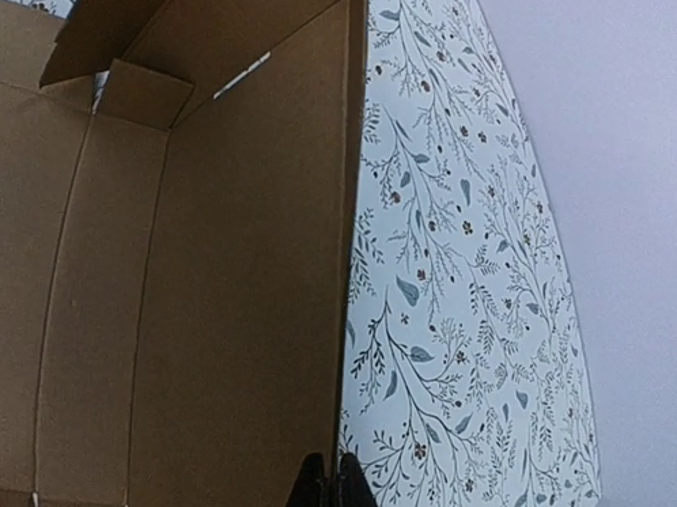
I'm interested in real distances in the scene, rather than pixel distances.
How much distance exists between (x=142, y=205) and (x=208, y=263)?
98 mm

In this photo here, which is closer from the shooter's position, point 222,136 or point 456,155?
point 222,136

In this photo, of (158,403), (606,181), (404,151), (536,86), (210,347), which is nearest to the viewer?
(210,347)

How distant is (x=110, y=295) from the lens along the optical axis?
10.22 inches

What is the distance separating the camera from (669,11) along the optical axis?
1.469 ft

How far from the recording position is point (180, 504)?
0.194 m

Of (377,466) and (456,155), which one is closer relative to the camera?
(377,466)

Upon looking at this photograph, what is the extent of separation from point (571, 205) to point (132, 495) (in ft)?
2.113

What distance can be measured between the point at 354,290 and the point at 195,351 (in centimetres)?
19.7

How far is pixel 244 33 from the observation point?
22.3 centimetres

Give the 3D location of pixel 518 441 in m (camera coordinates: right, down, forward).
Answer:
(0.213, 0.223, 0.492)

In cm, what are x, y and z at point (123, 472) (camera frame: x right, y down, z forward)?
(-13.0, 13.6, 24.2)

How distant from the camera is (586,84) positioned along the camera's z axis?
56.9cm

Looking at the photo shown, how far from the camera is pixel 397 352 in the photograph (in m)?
0.403

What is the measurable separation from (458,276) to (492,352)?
0.320 feet

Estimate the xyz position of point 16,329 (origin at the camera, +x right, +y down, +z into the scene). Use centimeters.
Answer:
(-18.1, 4.5, 21.7)

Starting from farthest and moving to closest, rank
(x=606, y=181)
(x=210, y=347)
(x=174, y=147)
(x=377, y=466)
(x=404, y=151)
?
(x=606, y=181) > (x=404, y=151) > (x=377, y=466) > (x=174, y=147) > (x=210, y=347)

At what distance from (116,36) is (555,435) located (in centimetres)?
64.7

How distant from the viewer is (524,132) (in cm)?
64.4

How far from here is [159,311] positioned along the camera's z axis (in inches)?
9.78

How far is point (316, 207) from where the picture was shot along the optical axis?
16.8 centimetres

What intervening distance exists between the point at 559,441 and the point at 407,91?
0.496 metres

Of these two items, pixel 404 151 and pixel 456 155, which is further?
pixel 456 155
